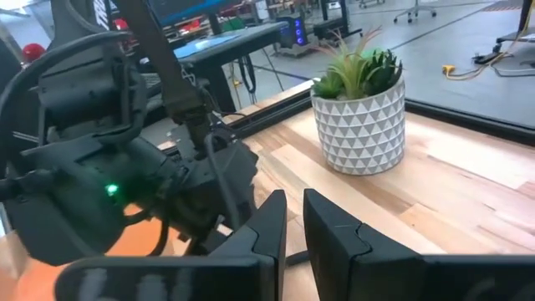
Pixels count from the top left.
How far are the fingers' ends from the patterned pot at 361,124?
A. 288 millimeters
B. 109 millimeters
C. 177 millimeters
A
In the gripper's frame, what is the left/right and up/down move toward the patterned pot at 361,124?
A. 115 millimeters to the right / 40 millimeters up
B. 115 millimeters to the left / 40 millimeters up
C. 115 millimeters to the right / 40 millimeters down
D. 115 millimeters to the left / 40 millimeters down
C
